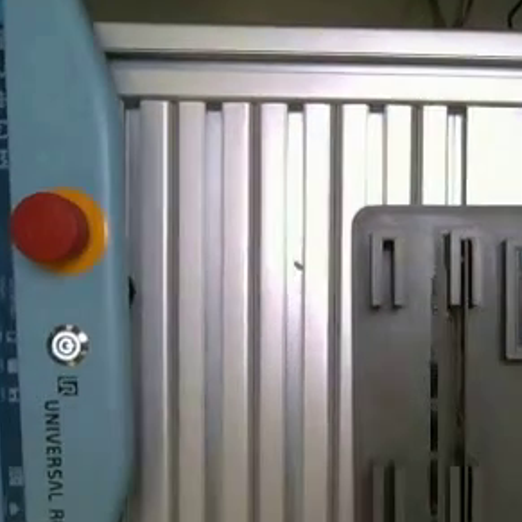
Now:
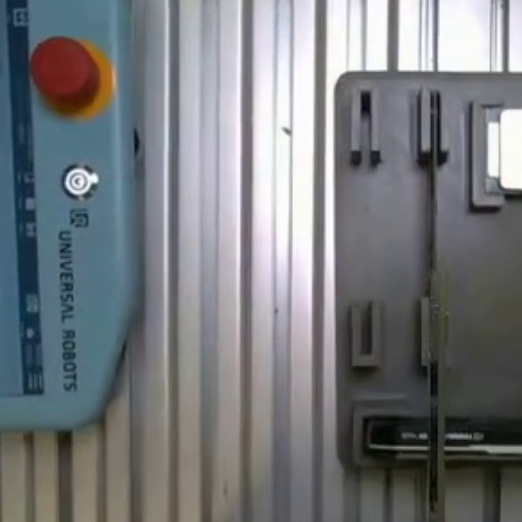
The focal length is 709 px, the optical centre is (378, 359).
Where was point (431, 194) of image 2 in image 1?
[460, 347]
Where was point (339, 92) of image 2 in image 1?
[358, 229]
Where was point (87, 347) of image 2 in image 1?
out of view
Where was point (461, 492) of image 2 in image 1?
out of view
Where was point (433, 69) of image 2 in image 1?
[461, 199]
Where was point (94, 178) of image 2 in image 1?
[83, 340]
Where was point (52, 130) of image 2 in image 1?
[37, 287]
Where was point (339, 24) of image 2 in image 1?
[357, 148]
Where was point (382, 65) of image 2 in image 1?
[405, 194]
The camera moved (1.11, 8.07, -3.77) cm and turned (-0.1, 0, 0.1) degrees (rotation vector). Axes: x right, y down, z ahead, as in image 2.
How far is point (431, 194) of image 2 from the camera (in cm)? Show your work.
Same point in image 1: (460, 347)
Lens distortion: small
Without the rotation = (460, 347) rotated by (0.1, 0, -0.1) degrees = (460, 346)
Shift in y = 346 - 194 = 152 px
Pixels from centre = 346 - 359 = -13 px
Depth = (focal length · move down - pixels from centre · move ahead) / shift = (709 · 8.07 - (-13) · (-3.77)) / 152 = (5721.63 - 49.01) / 152 = 5672.62 / 152 = 37.3 cm
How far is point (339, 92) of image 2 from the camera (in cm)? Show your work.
Same point in image 1: (358, 229)
Lens distortion: small
Without the rotation = (358, 229) rotated by (0.1, 0, -0.1) degrees = (358, 228)
Shift in y = 228 - 92 = 136 px
Pixels from centre = 228 - 359 = -131 px
Depth = (focal length · move down - pixels from centre · move ahead) / shift = (709 · 8.07 - (-131) · (-3.77)) / 136 = (5721.63 - 493.87) / 136 = 5227.76 / 136 = 38.4 cm
